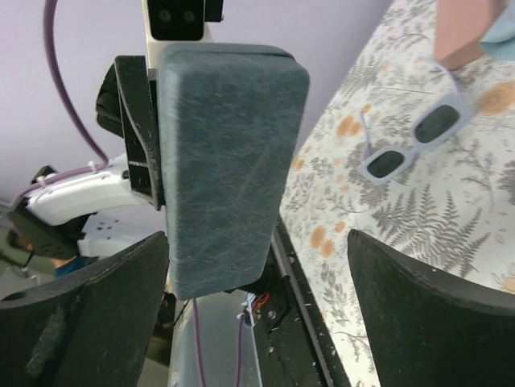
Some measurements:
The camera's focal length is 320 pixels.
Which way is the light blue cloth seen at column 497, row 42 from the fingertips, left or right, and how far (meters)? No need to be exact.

0.27 meters right.

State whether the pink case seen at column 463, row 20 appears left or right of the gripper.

Right.

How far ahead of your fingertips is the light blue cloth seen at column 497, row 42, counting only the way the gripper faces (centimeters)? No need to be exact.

27 centimeters.

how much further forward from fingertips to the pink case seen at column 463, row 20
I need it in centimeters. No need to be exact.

33 centimeters.

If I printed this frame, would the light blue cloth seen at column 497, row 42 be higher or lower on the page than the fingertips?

Higher.

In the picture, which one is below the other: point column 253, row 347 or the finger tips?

Point column 253, row 347.

